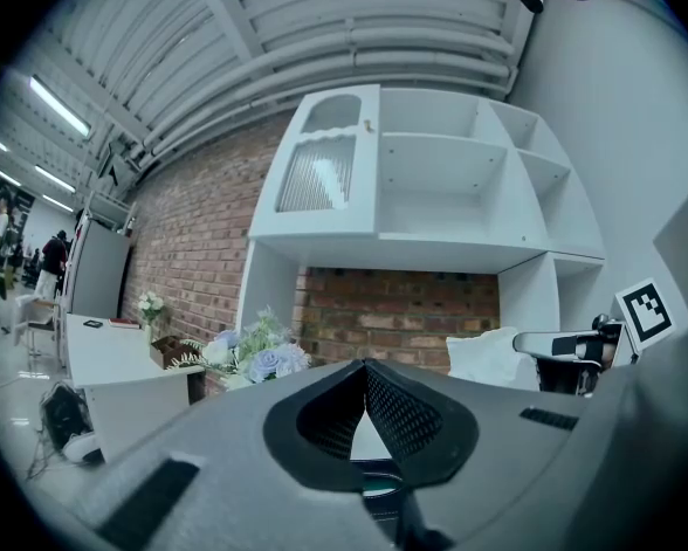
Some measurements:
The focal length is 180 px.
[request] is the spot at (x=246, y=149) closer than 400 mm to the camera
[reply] no
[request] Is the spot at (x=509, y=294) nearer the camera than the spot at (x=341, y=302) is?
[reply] yes
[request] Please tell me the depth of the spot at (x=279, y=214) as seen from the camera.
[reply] 376 mm
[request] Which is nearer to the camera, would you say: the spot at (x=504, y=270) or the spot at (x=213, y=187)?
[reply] the spot at (x=504, y=270)
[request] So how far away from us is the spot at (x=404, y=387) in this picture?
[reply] 66 mm
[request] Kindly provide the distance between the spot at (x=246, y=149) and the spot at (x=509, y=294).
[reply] 1597 mm
